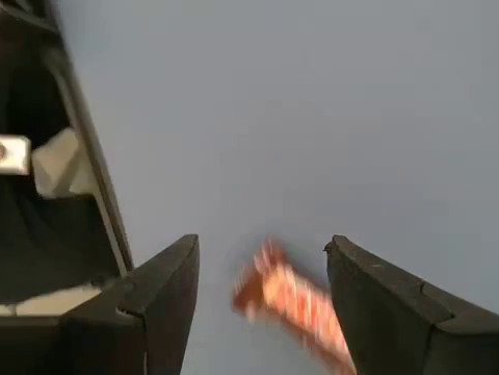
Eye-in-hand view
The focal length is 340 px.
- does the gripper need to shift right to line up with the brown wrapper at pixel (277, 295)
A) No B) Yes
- B)
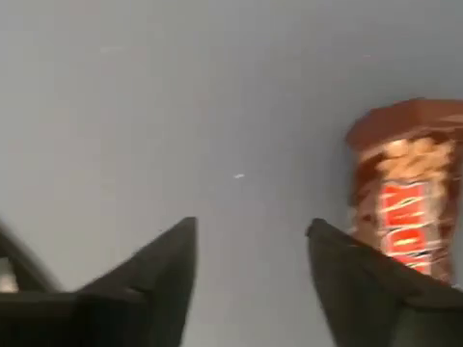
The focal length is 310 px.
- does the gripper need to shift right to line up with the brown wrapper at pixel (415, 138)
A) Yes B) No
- A)
